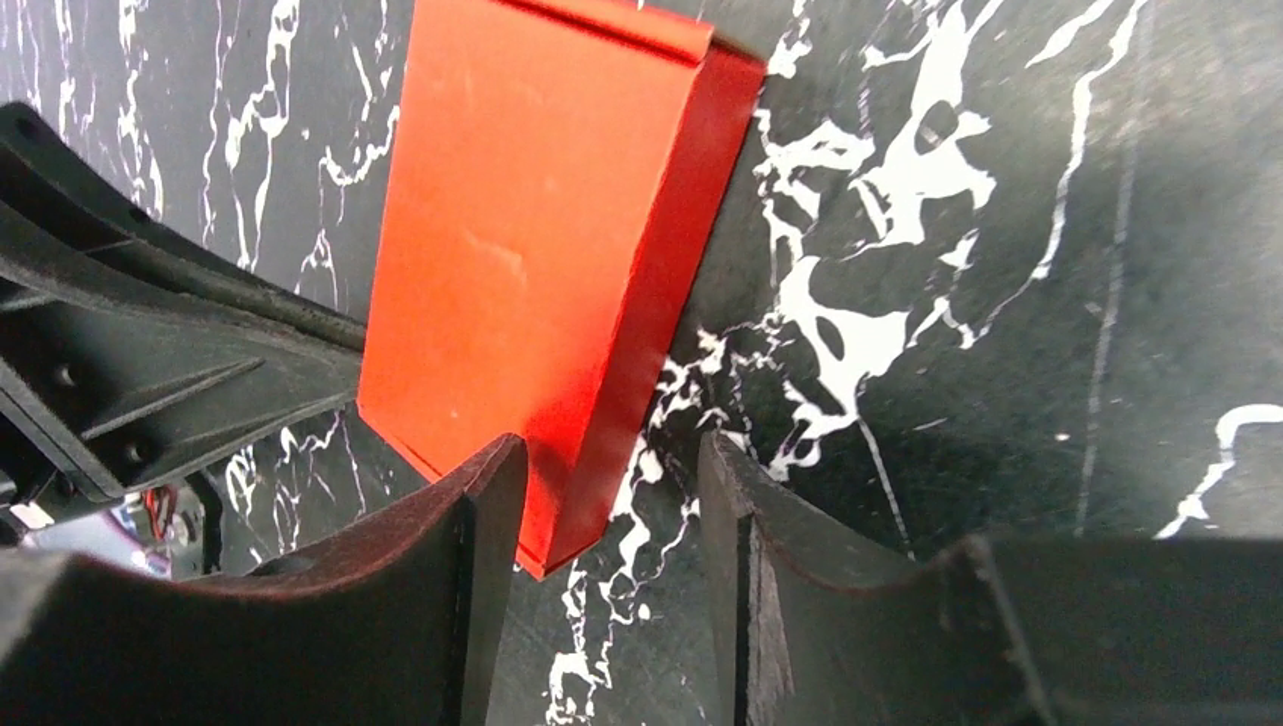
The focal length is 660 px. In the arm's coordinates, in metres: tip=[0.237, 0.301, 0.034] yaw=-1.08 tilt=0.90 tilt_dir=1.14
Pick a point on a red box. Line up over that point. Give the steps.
Red box: pixel (577, 99)
Where the gripper would land: (610, 446)
Offset right in the image ≈ 0.001 m
Offset up in the image ≈ 0.073 m
Image right, in the arm's axes = (cos(yaw), sin(yaw)) = (cos(-1.08), sin(-1.08)) = (0.471, -0.882)
Image up, in the arm's axes = (-sin(yaw), cos(yaw)) = (0.882, 0.471)
Move = offset right × image right + offset up × image up = 0.001 × (0.471, -0.882) + 0.073 × (0.882, 0.471) = (0.065, 0.034) m
New position = tip + move = (0.237, 0.301) + (0.065, 0.034) = (0.302, 0.335) m
Distance to move = √(0.065² + 0.034²) = 0.073 m
Lined up to begin with (within 0.02 m)? 0.073 ≥ 0.02, so no
